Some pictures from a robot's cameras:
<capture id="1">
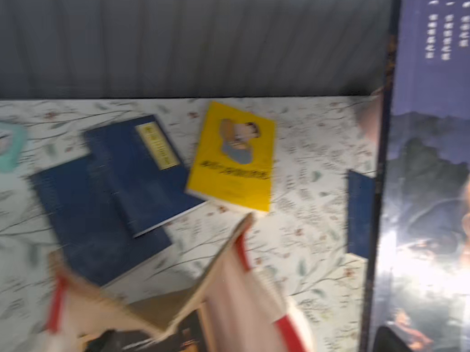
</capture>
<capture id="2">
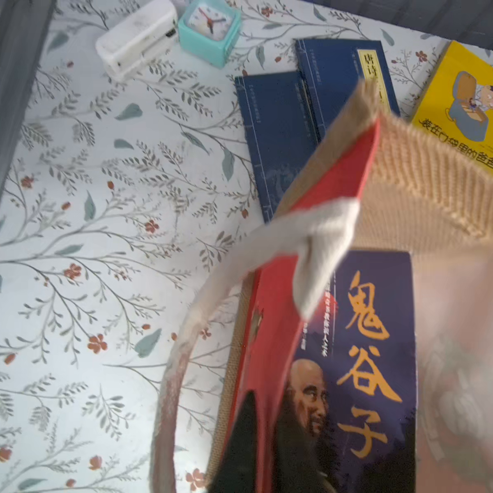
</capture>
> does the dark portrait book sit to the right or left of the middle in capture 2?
right
